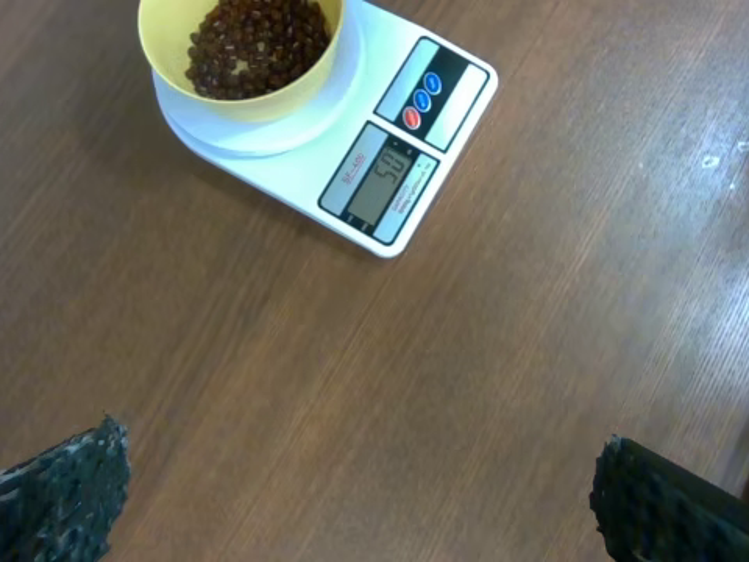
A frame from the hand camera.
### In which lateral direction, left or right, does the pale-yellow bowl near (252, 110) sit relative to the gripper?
left

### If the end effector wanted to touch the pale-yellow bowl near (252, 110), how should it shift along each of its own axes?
left by 6.7 cm, up by 3.3 cm, forward by 23.2 cm

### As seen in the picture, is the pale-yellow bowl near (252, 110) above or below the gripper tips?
above

